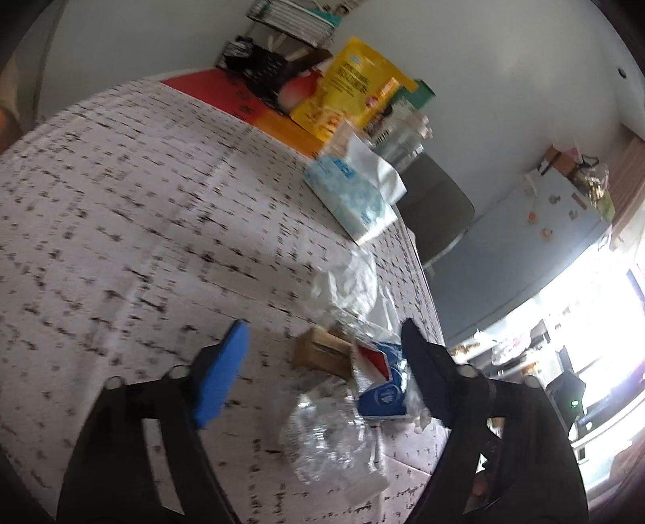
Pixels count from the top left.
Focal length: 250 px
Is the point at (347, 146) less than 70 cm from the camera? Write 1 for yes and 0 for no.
1

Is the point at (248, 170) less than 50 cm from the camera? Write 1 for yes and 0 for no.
1

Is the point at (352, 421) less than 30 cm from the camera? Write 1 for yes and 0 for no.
1

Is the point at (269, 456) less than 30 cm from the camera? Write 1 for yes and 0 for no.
1

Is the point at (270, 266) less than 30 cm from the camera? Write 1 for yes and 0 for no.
1

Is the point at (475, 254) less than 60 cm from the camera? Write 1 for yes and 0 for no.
0

